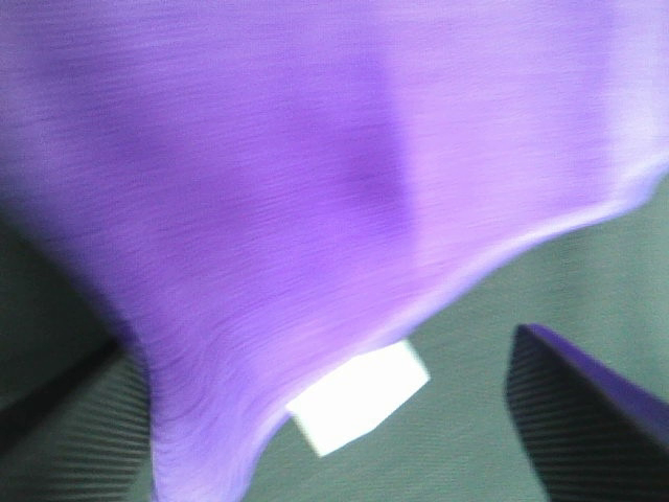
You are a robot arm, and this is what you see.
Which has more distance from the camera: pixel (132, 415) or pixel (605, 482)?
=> pixel (132, 415)
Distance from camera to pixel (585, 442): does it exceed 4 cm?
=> yes
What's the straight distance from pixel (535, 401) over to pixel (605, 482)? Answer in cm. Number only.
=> 2.5
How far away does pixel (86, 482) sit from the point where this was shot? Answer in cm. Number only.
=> 9.2
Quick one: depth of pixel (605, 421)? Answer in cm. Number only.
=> 8.7
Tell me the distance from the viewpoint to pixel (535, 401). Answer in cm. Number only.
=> 11.1
